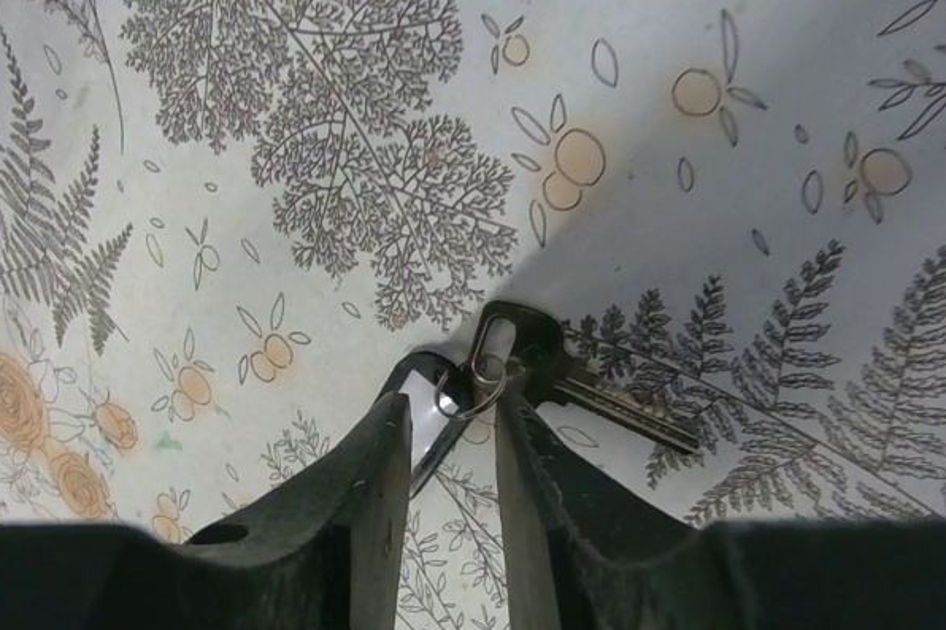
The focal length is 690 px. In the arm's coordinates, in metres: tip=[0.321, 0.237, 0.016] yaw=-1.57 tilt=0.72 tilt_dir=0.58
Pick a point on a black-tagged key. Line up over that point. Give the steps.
Black-tagged key: at (554, 373)
Where the gripper would land: (469, 391)
Gap right in the picture ≈ 0.019 m
Gap up in the picture ≈ 0.007 m
Picture right, in the arm's axes = (cos(yaw), sin(yaw)) = (cos(-1.57), sin(-1.57)) = (0.001, -1.000)
Picture up, in the arm's axes = (-sin(yaw), cos(yaw)) = (1.000, 0.001)
Move = gap right * picture right + gap up * picture up = 0.019 * (0.001, -1.000) + 0.007 * (1.000, 0.001) = (0.007, -0.019) m
New position = tip + move = (0.321, 0.237) + (0.007, -0.019) = (0.328, 0.218) m
Length of the move = sqrt(0.007^2 + (-0.019)^2) = 0.02025 m
Lined up already (within 0.02 m)? 0.02025 >= 0.02, so no
